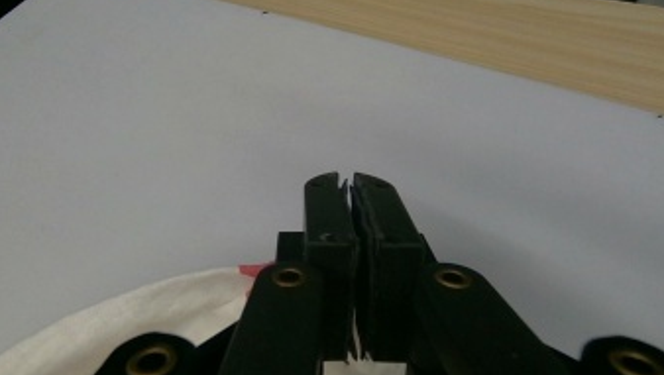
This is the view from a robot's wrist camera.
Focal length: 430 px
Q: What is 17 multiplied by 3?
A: 17 multiplied by 3 is 51.
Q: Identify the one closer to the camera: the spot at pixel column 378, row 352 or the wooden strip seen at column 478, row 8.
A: The spot at pixel column 378, row 352
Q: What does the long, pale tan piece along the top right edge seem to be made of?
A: Wood
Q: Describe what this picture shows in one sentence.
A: A black two-fingered gripper reaches over a plain pale surface, with a light wooden board at the top right and an off-white item with a bit of red at the lower left.
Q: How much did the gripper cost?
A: Can't tell from the photo.
